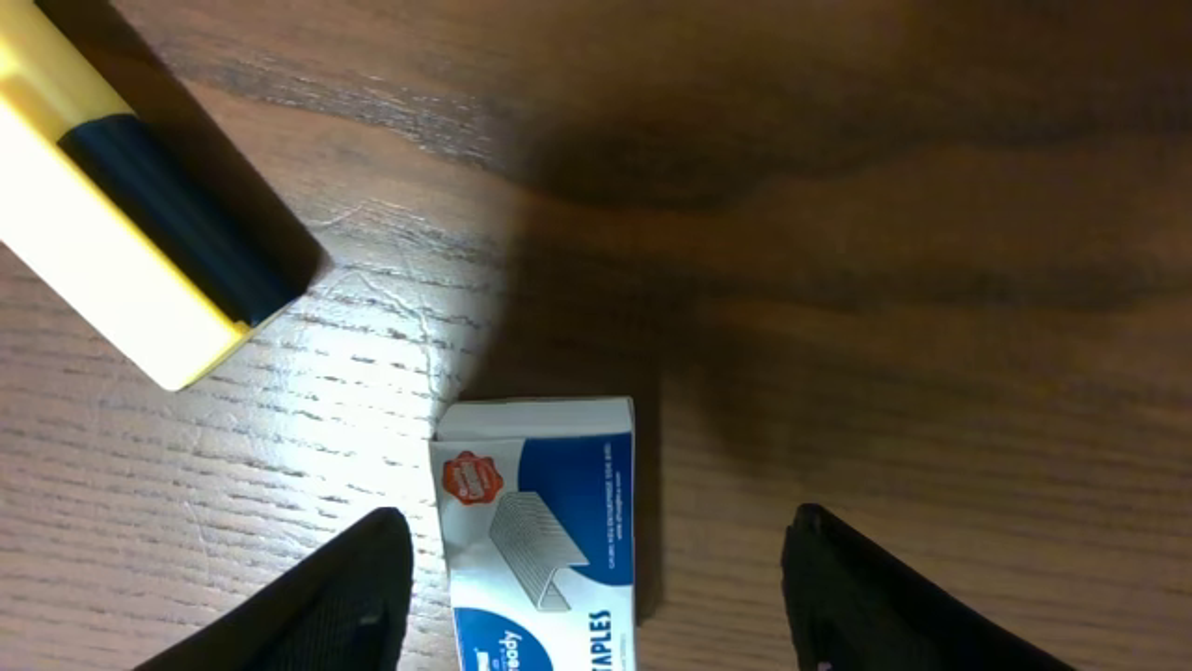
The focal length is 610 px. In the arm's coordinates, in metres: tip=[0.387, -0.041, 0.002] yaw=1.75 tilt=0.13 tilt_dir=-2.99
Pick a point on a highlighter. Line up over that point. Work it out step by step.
Highlighter: pixel (131, 241)
Where the gripper would land: (589, 554)
Gap right in the picture ≈ -0.060 m
Gap up in the picture ≈ 0.050 m
Picture right, in the arm's axes = (cos(yaw), sin(yaw)) = (cos(1.75), sin(1.75)) = (-0.178, 0.984)
Picture up, in the arm's axes = (-sin(yaw), cos(yaw)) = (-0.984, -0.178)
Move = gap right × picture right + gap up × picture up = -0.060 × (-0.178, 0.984) + 0.050 × (-0.984, -0.178) = (-0.039, -0.068) m
New position = tip + move = (0.387, -0.041) + (-0.039, -0.068) = (0.348, -0.109) m
Length of the move = √((-0.039)² + (-0.068)²) = 0.078 m
Lined up to begin with (within 0.02 m)? 0.078 ≥ 0.02, so no
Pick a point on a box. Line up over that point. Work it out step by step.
Box: pixel (531, 457)
Where the gripper would land: (589, 554)
Gap right in the picture ≈ -0.009 m
Gap up in the picture ≈ 0.018 m
Picture right, in the arm's axes = (cos(yaw), sin(yaw)) = (cos(1.75), sin(1.75)) = (-0.178, 0.984)
Picture up, in the arm's axes = (-sin(yaw), cos(yaw)) = (-0.984, -0.178)
Move = gap right × picture right + gap up × picture up = -0.009 × (-0.178, 0.984) + 0.018 × (-0.984, -0.178) = (-0.016, -0.012) m
New position = tip + move = (0.387, -0.041) + (-0.016, -0.012) = (0.371, -0.053) m
Length of the move = √((-0.016)² + (-0.012)²) = 0.02000 m
Lined up to begin with (within 0.02 m)? 0.02000 ≥ 0.02, so no
